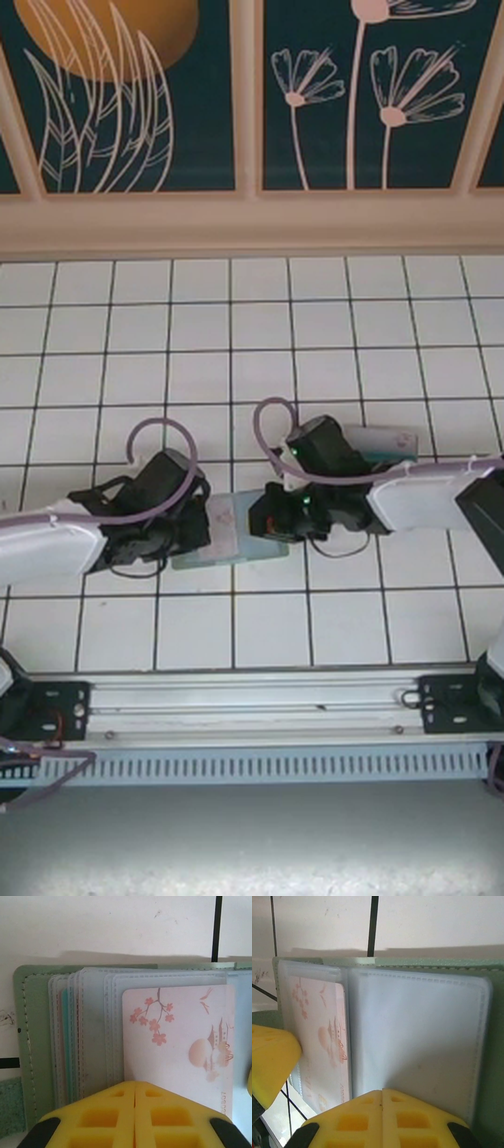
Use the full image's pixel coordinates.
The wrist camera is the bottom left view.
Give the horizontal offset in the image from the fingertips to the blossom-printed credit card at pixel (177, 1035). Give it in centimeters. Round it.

2 centimeters right, roughly.

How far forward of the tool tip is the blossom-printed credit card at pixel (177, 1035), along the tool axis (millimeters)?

Estimated 13 millimeters.

